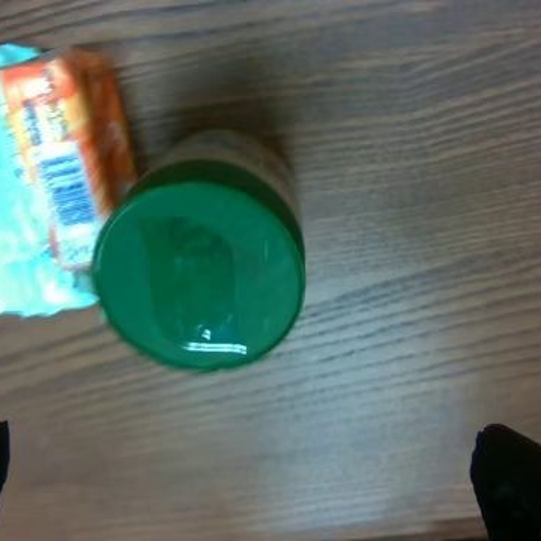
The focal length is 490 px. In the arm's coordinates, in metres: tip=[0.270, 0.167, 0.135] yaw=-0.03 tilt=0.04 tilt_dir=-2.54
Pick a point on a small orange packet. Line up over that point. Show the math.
Small orange packet: at (63, 104)
Where the gripper would land: (248, 302)
Offset right in the picture ≈ -0.063 m
Offset up in the picture ≈ 0.051 m
Picture right, in the arm's axes = (cos(yaw), sin(yaw)) = (cos(-0.03), sin(-0.03)) = (1.000, -0.030)
Picture up, in the arm's axes = (-sin(yaw), cos(yaw)) = (0.030, 1.000)
Move = offset right × picture right + offset up × picture up = -0.063 × (1.000, -0.030) + 0.051 × (0.030, 1.000) = (-0.061, 0.053) m
Goal = tip + move = (0.270, 0.167) + (-0.061, 0.053) = (0.209, 0.220) m
Distance to move = √((-0.061)² + 0.053²) = 0.081 m
Lined up before the move (within 0.02 m)? 0.081 ≥ 0.02, so no
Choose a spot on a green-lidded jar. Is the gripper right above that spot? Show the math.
Green-lidded jar: at (197, 262)
Where the gripper would land: (248, 302)
Offset right in the picture ≈ -0.015 m
Offset up in the picture ≈ 0.013 m
Picture right, in the arm's axes = (cos(yaw), sin(yaw)) = (cos(-0.03), sin(-0.03)) = (1.000, -0.030)
Picture up, in the arm's axes = (-sin(yaw), cos(yaw)) = (0.030, 1.000)
Move = offset right × picture right + offset up × picture up = -0.015 × (1.000, -0.030) + 0.013 × (0.030, 1.000) = (-0.015, 0.013) m
Goal = tip + move = (0.270, 0.167) + (-0.015, 0.013) = (0.255, 0.180) m
Distance to move = √((-0.015)² + 0.013²) = 0.01985 m
Lined up (within 0.02 m)? 0.01985 < 0.02, so yes
